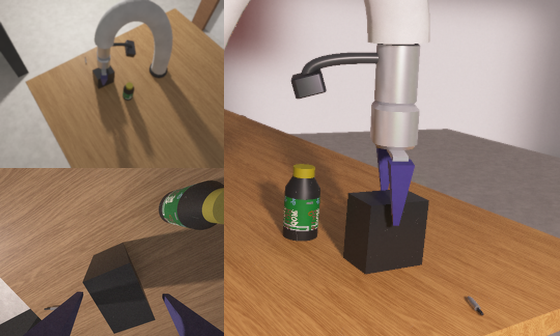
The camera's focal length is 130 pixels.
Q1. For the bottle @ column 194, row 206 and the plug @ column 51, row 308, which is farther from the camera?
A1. The plug.

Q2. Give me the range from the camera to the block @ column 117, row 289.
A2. 143 millimetres.

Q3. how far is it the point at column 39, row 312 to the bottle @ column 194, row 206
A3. 323 millimetres.

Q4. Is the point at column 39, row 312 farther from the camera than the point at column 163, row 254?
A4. Yes.

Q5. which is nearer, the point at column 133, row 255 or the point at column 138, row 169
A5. The point at column 138, row 169.

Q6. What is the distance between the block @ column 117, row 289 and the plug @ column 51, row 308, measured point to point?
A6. 183 millimetres.

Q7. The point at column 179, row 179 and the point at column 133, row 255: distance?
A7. 134 millimetres.

